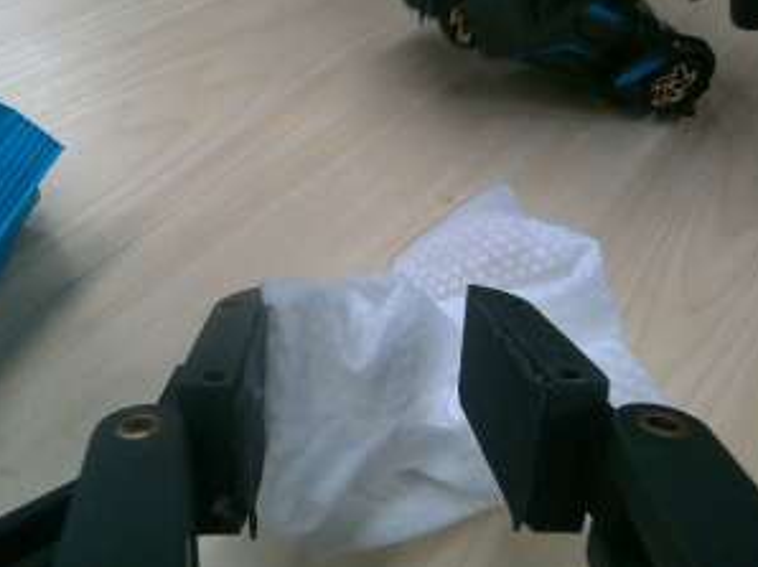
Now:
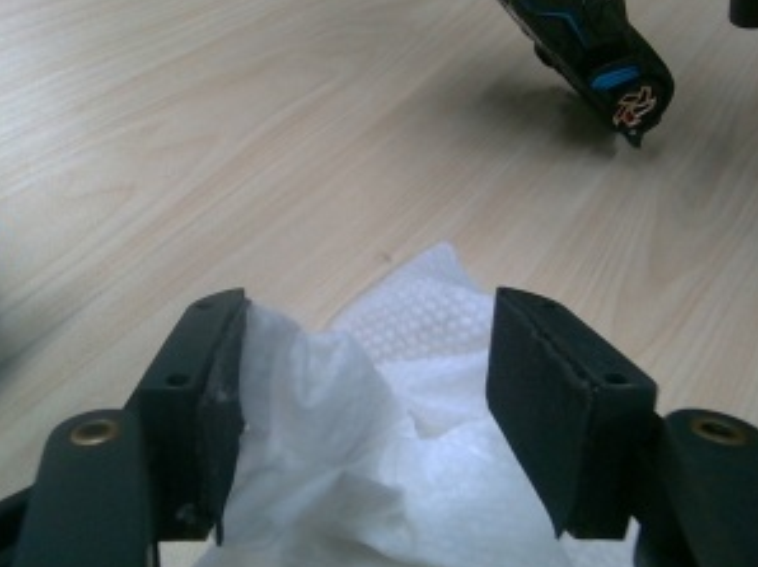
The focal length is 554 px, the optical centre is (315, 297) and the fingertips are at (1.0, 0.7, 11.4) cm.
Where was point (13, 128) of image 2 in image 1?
[64, 60]
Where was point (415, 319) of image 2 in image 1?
[484, 253]
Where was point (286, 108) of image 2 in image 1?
[339, 50]
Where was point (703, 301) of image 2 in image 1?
out of view
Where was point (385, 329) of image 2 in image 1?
[451, 265]
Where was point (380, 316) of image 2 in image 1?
[445, 252]
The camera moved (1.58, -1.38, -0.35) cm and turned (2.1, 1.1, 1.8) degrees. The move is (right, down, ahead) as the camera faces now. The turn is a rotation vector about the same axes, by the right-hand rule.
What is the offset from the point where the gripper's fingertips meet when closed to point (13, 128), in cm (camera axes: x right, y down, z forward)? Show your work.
In image 1: (64, 60)
Lens distortion: small
Corrected for the turn = (64, 60) rotated by (-2.1, -1.1, -1.8) degrees = (48, 90)
Disparity in y = 90 - 128 = -38 px
Pixels from centre = 90 - 297 = -207 px
Depth = (focal length × move down - pixels from centre × move ahead) / disparity = (554 × (-1.38) - (-207) × (-0.35)) / (-38) = (-764.52 - 72.45) / (-38) = -836.97 / (-38) = 22.0 cm
Right of the camera = (x - centre x) × depth / focal length = (13 - 315) × 22.0 / 554 = -12.0 cm
Down from the camera = (y - centre y) × depth / focal length = (128 - 297) × 22.0 / 554 = -6.7 cm
From the fingertips = (right, down, depth) - fingertips = (-12.0, -6.7, 22.0) - (1.0, 0.7, 11.4) = (-13.0, -7.4, 10.6) cm
If I closed now, would that point be between the fingertips? no
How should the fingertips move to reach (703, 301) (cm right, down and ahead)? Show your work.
In image 1: out of view, so can't triangulate
Depth by eye ≈ 19.5 cm
Right of the camera = (x - centre x) × depth / focal length = (703 - 315) × 19.5 / 554 = 13.7 cm
Down from the camera = (y - centre y) × depth / focal length = (301 - 297) × 19.5 / 554 = 0.1 cm
From the fingertips = (right, down, depth) - fingertips = (13.7, 0.1, 19.5) - (1.0, 0.7, 11.4) = (12.7, -0.6, 8.1) cm
If I closed now, would that point be between the fingertips? no
